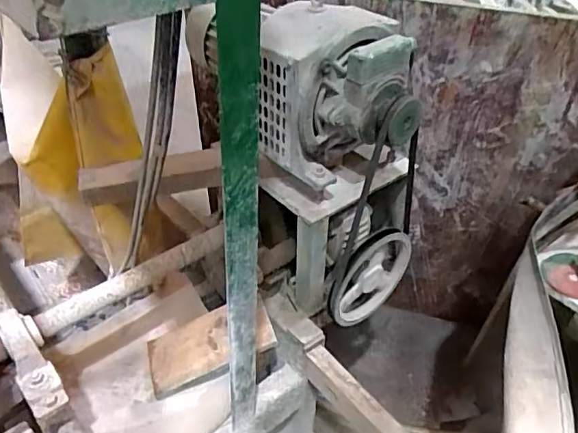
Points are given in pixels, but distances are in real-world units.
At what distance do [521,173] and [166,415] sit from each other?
35.24 inches

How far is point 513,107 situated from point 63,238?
44.31 inches

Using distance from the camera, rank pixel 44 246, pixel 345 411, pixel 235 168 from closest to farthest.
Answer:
pixel 235 168
pixel 345 411
pixel 44 246

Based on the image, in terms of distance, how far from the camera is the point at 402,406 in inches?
56.72

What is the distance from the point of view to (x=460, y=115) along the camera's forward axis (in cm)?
112.0

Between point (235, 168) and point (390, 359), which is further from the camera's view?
point (390, 359)

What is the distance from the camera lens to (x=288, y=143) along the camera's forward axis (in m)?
0.844

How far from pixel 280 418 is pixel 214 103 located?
0.716 m

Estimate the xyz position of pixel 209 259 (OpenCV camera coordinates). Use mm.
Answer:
(-170, 93, 1132)

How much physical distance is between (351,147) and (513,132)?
44.3cm

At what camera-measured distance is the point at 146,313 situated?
1.094 meters

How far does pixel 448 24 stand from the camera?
0.986 meters

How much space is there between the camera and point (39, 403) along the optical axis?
757mm

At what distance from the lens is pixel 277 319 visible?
100.4 cm

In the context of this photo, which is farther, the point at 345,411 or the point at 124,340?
the point at 124,340

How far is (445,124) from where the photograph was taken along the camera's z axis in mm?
1143

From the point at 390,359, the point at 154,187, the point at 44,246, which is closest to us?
the point at 154,187

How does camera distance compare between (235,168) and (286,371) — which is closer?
(235,168)

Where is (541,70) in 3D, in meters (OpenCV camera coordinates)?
(0.475, -0.276, 1.008)

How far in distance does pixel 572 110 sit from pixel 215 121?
30.68 inches

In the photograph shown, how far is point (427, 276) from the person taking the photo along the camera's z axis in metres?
1.507

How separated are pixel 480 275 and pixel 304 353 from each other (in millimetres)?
680

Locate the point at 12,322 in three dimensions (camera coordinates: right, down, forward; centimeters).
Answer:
(-40.5, 15.5, 76.7)
